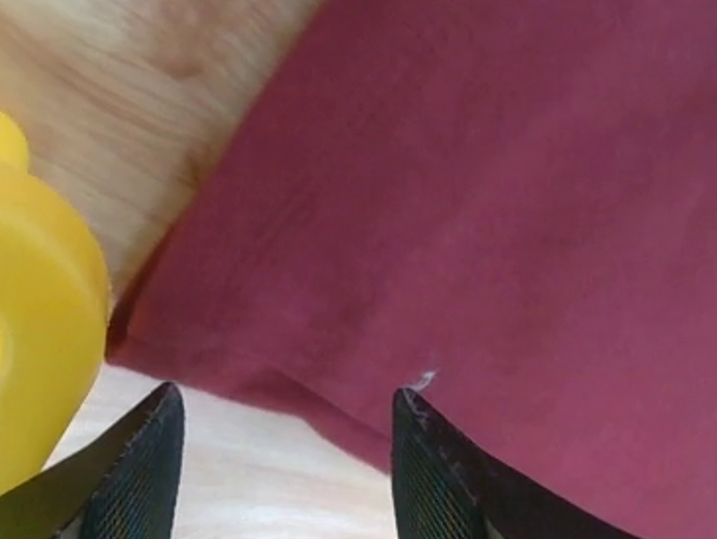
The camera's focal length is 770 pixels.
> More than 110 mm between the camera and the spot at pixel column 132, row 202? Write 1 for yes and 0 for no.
1
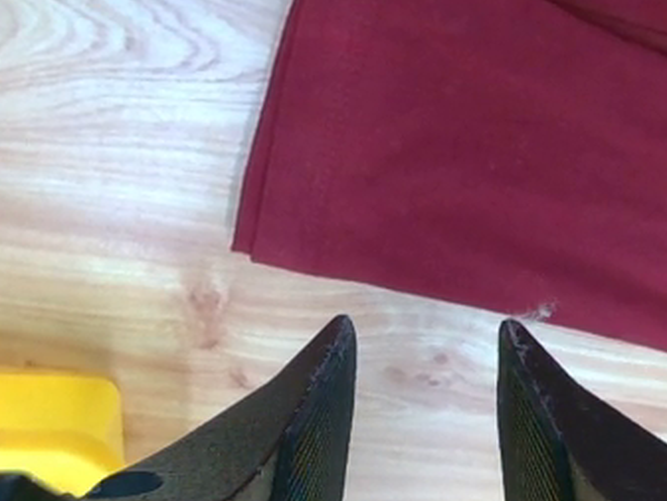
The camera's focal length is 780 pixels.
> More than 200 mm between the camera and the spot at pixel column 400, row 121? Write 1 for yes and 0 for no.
1
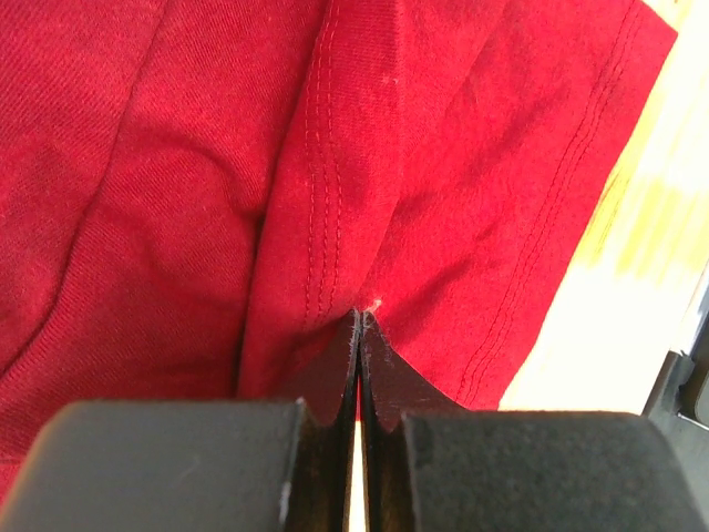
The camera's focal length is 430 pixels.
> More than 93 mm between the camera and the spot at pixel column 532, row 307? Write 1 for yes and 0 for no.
1
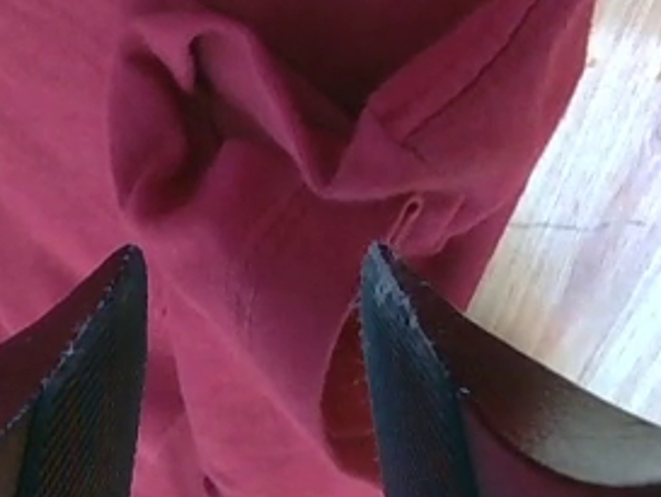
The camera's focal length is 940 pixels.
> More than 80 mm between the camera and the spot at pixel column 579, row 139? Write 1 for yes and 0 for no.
1
